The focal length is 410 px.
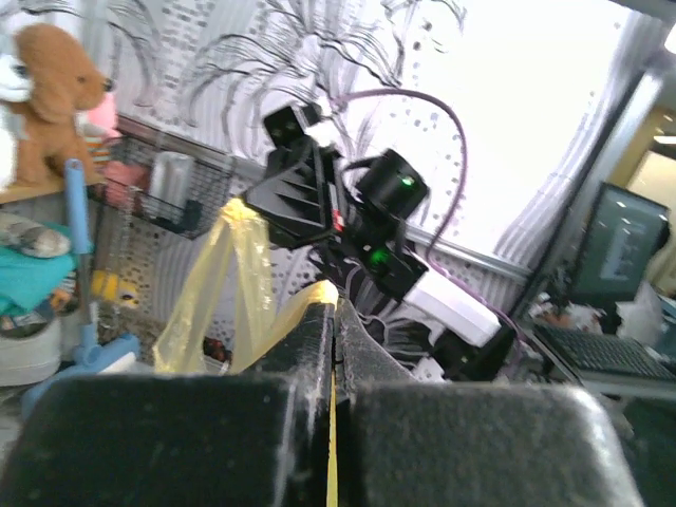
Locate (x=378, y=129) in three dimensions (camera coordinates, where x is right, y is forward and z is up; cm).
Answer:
(8.2, 81.3, 26.1)

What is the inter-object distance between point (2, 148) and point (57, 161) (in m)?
0.103

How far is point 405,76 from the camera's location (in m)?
0.774

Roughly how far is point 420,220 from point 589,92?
1.237 ft

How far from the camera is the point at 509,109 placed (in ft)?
2.487

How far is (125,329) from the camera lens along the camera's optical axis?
863mm

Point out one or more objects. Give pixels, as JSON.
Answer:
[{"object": "yellow film strip", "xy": [211, 290]}]

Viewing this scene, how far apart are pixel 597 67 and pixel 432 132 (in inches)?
11.82

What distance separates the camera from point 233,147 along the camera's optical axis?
2.889 feet

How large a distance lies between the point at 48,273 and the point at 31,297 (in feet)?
0.167

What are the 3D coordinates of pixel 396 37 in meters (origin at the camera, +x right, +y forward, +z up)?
(0.110, 0.755, 0.415)

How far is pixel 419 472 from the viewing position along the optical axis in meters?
0.030

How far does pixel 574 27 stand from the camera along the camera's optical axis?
70.3cm

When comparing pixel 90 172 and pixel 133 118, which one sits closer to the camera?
pixel 90 172

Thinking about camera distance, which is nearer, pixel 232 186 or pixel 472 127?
pixel 472 127

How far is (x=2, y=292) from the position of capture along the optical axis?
547mm

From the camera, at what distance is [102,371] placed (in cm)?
76.3

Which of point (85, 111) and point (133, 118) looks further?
point (133, 118)
